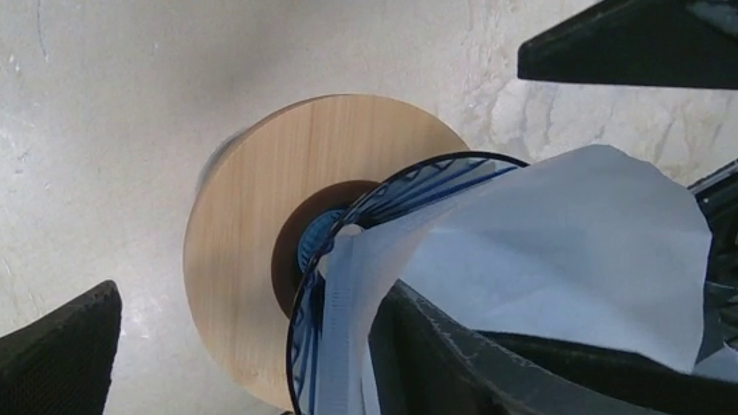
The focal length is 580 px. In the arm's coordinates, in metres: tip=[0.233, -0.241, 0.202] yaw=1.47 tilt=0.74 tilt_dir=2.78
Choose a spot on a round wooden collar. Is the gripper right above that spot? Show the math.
Round wooden collar: pixel (336, 143)
Going straight down, the gripper lands at: (226, 244)
Gap right in the picture ≈ 0.038 m
Gap up in the picture ≈ 0.034 m
Picture right, in the arm's axes = (cos(yaw), sin(yaw)) = (cos(1.47), sin(1.47)) = (0.101, 0.995)
Picture up, in the arm's axes = (-sin(yaw), cos(yaw)) = (-0.995, 0.101)
Move = gap right · picture right + gap up · picture up = 0.038 · (0.101, 0.995) + 0.034 · (-0.995, 0.101) = (-0.030, 0.041) m
New position = tip + move = (0.233, -0.241) + (-0.030, 0.041) = (0.203, -0.200) m
Distance to move = √((-0.030)² + 0.041²) = 0.051 m
Lined up (within 0.02 m)? 0.051 ≥ 0.02, so no
